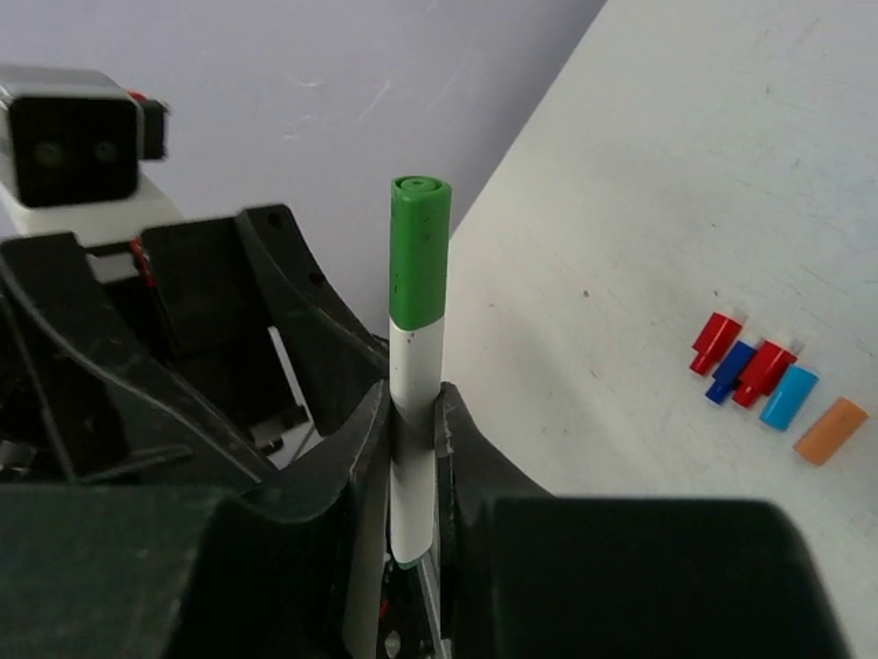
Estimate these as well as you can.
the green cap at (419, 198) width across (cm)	1.1
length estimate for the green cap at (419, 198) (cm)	3.1
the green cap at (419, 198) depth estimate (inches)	3.9
